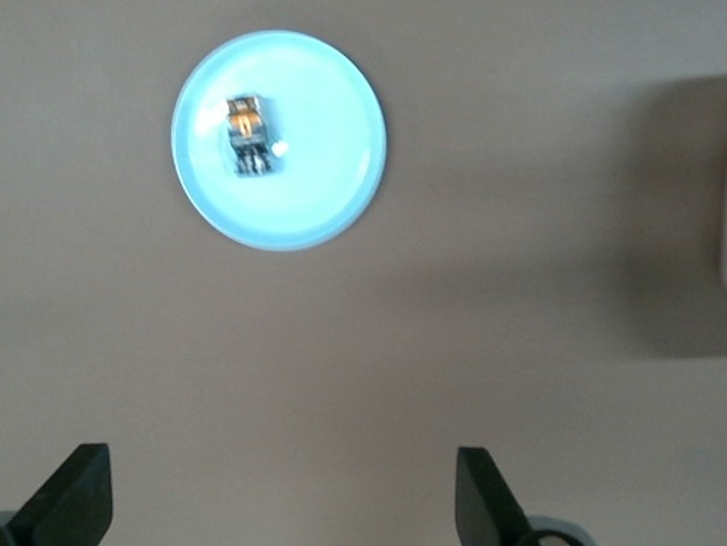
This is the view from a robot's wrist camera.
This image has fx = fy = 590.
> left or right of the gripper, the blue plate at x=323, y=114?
right
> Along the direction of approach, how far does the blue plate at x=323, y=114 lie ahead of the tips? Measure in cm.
around 36.5 centimetres
